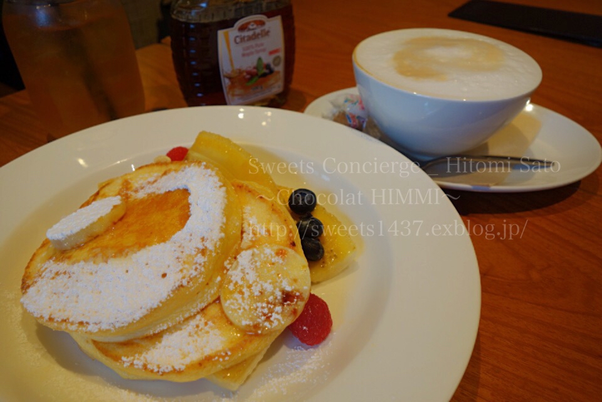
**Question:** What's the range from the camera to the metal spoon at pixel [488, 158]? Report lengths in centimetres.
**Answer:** 27.8

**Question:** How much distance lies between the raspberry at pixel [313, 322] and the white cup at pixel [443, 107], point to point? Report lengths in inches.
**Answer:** 5.3

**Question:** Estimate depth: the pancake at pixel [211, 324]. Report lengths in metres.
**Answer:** 0.183

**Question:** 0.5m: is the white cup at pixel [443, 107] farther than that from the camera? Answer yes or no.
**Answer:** no

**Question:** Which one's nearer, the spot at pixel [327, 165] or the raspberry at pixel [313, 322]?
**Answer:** raspberry at pixel [313, 322]

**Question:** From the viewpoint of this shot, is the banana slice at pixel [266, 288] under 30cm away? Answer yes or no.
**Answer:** yes

